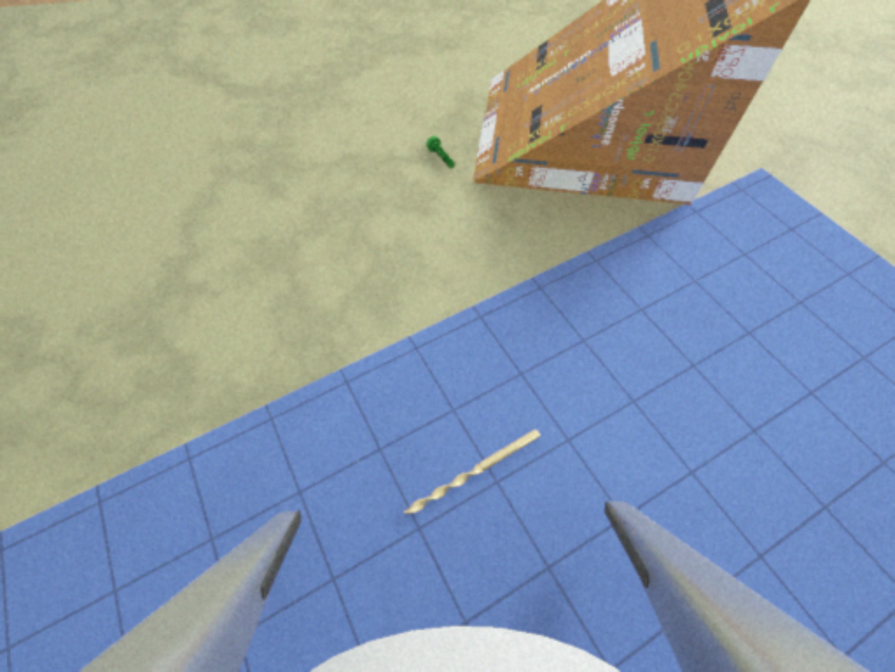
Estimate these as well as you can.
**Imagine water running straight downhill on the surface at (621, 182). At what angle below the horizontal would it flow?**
roughly 90°

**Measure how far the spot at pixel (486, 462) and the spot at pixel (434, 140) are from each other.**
roughly 0.199 m

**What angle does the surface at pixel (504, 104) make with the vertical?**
roughly 50°

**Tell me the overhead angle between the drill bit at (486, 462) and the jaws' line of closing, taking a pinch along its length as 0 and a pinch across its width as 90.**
roughly 29°

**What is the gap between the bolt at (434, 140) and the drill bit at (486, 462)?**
roughly 0.167 m

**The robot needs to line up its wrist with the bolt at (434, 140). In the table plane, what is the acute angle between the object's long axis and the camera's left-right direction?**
roughly 60°

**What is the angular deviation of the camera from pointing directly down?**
roughly 30°

